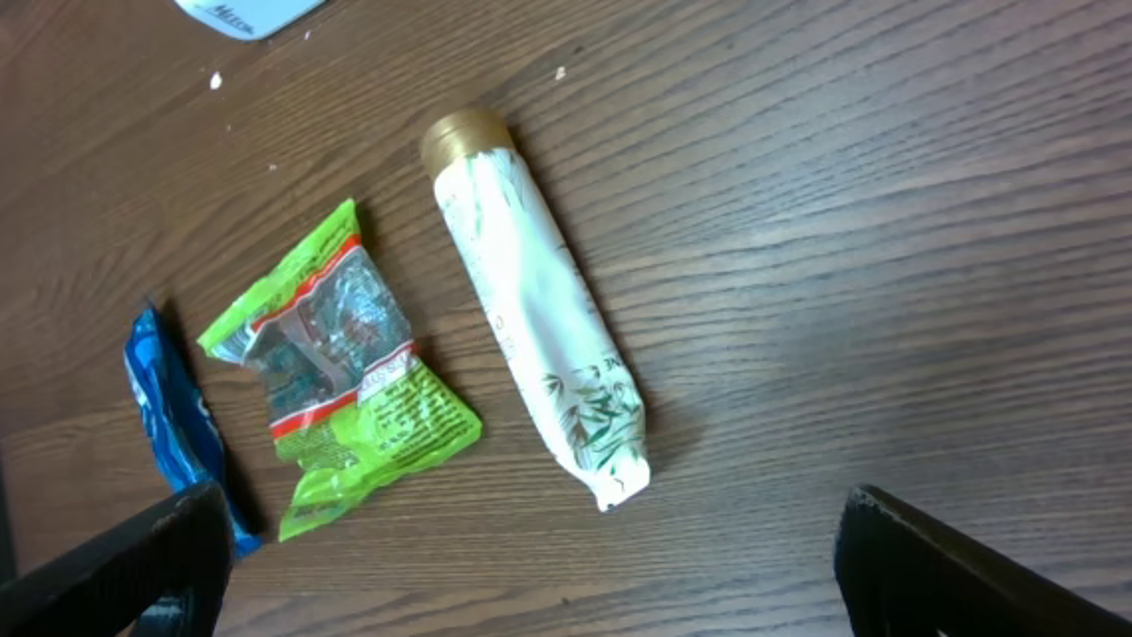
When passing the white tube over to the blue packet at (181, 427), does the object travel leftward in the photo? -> yes
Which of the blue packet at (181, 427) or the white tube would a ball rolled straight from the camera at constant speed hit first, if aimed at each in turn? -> the white tube
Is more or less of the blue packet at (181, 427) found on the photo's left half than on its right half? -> more
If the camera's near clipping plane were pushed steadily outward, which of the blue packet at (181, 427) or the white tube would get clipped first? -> the white tube
